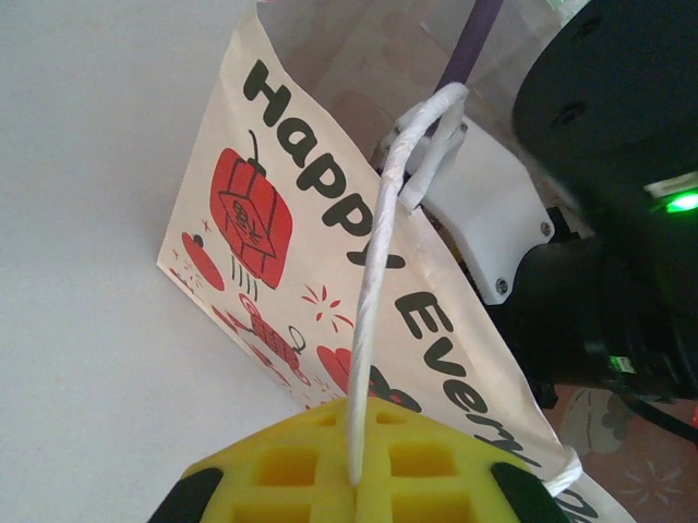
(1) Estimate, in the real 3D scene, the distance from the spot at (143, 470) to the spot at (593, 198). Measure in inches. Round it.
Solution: around 13 in
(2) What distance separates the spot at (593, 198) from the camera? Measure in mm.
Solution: around 86 mm
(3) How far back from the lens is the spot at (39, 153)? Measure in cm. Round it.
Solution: around 31 cm
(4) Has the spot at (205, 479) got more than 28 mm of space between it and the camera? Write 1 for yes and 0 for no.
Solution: 1
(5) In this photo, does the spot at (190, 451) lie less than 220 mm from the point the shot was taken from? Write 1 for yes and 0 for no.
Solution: 0
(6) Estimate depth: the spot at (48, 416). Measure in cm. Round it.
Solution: around 27 cm
